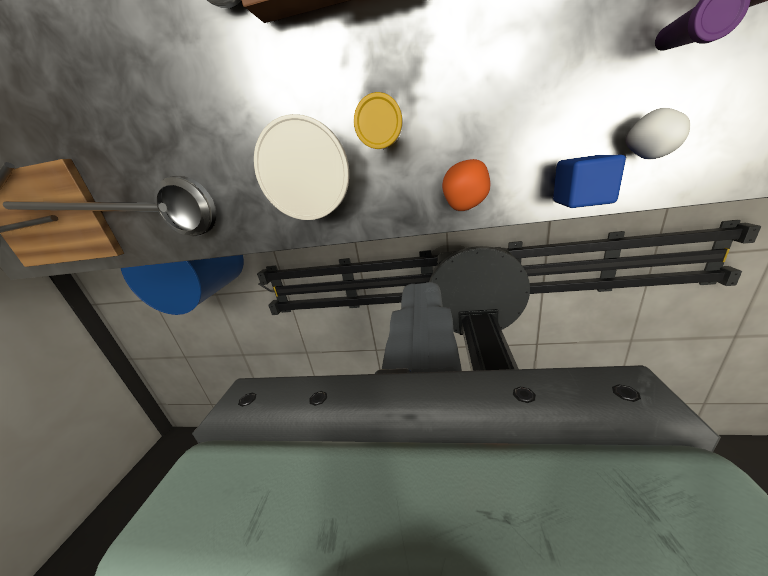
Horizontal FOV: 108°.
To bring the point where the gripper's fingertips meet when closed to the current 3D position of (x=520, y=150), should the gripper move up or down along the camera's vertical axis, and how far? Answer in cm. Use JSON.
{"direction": "up", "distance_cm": 20.7}

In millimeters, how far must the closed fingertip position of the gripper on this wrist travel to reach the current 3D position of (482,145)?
351

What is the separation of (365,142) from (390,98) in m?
0.057

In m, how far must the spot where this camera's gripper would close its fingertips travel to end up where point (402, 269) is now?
1.271

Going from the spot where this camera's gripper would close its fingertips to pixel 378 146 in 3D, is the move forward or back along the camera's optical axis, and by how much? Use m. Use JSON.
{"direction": "forward", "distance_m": 0.201}

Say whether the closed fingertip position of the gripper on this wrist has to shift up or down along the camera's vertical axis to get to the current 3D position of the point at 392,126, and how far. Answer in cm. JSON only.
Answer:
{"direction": "up", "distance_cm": 21.1}

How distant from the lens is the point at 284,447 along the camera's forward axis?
2.39 inches

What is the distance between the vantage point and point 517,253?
50.26 inches

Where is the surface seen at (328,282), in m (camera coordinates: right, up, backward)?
(-0.297, 0.029, -1.488)

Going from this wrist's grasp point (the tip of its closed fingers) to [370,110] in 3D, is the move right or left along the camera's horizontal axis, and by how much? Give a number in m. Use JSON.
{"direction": "left", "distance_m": 0.039}

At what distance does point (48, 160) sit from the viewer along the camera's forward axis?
0.508 metres

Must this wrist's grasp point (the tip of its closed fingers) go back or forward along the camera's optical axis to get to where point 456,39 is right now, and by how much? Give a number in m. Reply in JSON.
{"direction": "forward", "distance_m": 0.200}

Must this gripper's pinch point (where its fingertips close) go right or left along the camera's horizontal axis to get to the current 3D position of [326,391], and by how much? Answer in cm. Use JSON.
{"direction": "left", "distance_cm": 3.8}

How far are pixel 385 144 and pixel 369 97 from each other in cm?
5.5

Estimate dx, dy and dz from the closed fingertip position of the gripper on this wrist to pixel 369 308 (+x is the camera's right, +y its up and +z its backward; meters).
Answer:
(-0.104, -0.109, -1.392)

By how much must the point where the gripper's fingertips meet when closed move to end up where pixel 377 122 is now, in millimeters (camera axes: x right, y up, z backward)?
(-31, 217, -191)

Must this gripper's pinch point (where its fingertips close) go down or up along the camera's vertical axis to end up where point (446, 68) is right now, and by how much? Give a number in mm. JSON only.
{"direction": "up", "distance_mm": 303}

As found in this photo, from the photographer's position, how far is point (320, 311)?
5.267 ft

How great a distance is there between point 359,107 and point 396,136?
0.187 feet

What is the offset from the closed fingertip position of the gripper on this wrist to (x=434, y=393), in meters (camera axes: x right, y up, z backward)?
(-0.010, -0.020, 0.094)
